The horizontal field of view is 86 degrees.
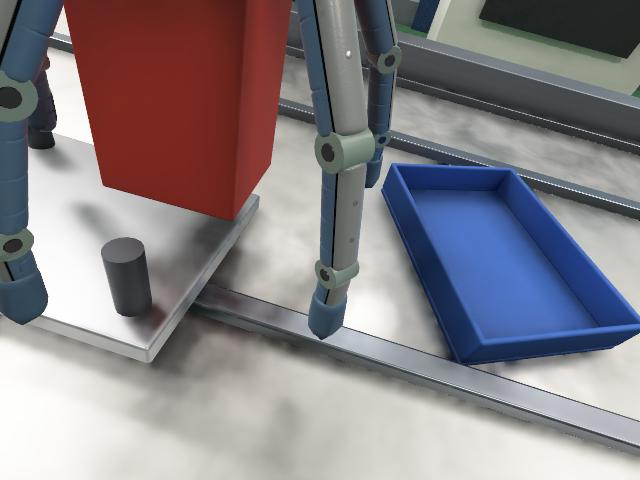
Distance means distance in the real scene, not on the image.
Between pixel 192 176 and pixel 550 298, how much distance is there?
0.826ft

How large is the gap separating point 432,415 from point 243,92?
7.18 inches

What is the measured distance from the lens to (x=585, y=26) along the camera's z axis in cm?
185.8

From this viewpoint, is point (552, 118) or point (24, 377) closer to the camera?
point (24, 377)

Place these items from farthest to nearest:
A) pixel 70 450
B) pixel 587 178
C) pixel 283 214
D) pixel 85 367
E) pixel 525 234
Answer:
pixel 587 178
pixel 525 234
pixel 283 214
pixel 85 367
pixel 70 450

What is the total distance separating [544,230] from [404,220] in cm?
11.7

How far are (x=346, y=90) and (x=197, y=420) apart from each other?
0.158m

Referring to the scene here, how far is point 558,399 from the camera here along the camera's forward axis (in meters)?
0.189

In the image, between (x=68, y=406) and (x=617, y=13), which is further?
(x=617, y=13)

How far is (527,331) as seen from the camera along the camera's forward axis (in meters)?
0.225

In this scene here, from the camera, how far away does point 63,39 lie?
370 mm

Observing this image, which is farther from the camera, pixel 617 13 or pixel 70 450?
pixel 617 13

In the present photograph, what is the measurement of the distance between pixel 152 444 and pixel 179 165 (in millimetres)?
125

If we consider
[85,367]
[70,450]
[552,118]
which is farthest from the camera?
[552,118]

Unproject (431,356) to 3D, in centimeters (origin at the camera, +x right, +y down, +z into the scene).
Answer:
(6.2, 6.5, 19.4)

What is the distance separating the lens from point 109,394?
0.539ft

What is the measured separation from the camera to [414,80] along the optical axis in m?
0.464

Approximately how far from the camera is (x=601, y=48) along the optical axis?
190.5cm

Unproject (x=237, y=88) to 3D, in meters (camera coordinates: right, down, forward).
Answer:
(-0.031, -0.058, 0.132)

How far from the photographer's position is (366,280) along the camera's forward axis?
23.7 centimetres

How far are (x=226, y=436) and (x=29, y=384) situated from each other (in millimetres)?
95

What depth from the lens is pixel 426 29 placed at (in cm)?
352.6

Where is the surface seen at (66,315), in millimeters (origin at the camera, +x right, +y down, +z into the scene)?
(-113, 34, 154)
